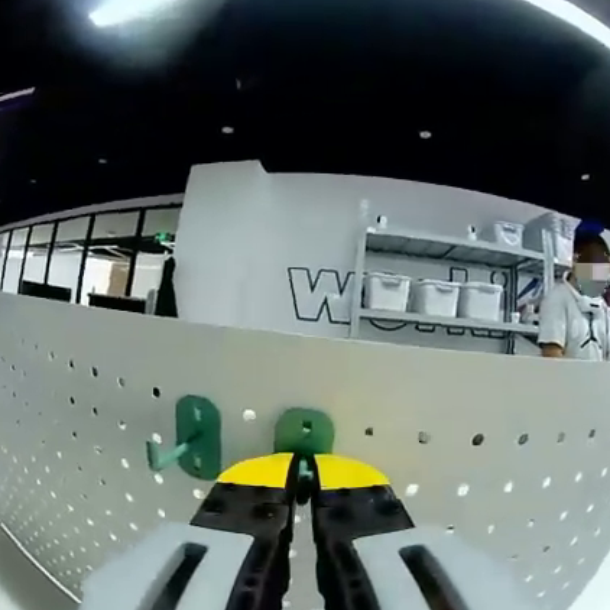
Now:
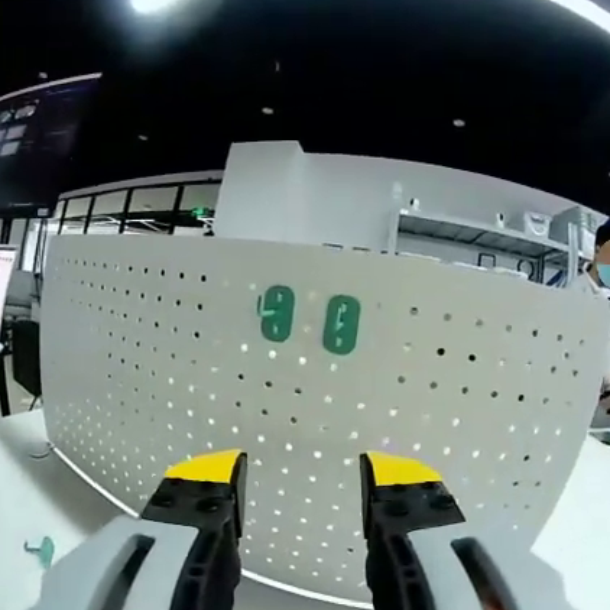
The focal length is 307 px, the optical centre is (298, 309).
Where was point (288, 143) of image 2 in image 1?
[250, 163]
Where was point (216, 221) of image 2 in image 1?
[177, 247]
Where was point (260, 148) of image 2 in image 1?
[222, 169]
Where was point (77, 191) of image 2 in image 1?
[39, 218]
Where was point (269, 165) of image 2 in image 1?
[231, 187]
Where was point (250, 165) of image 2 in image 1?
[212, 188]
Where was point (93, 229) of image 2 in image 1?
[56, 258]
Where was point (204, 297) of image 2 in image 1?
[98, 399]
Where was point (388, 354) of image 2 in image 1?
hidden
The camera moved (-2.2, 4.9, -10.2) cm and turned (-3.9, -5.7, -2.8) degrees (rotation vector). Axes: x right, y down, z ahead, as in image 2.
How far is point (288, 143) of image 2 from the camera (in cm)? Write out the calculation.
Same point in image 1: (250, 163)
Lens distortion: too large to triangulate
Depth by eye ≈ 277.2 cm
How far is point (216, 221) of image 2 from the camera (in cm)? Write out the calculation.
Same point in image 1: (177, 247)
Lens distortion: too large to triangulate
Depth by eye ≈ 287.1 cm
